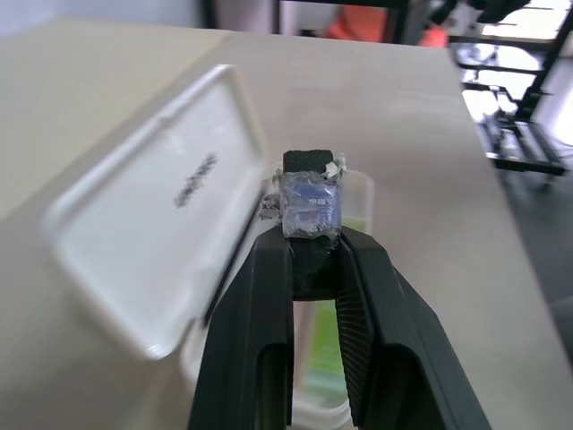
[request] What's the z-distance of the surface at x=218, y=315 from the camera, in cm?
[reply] It's roughly 6.6 cm from the lens.
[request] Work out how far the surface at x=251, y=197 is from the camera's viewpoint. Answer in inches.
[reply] I'd estimate 10.8 in.
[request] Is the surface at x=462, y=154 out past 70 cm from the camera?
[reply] no
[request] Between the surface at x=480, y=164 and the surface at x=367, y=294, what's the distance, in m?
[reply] They're about 0.335 m apart.
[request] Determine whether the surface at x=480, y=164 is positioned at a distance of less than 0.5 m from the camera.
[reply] yes
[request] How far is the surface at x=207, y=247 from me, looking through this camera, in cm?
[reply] About 22.1 cm.
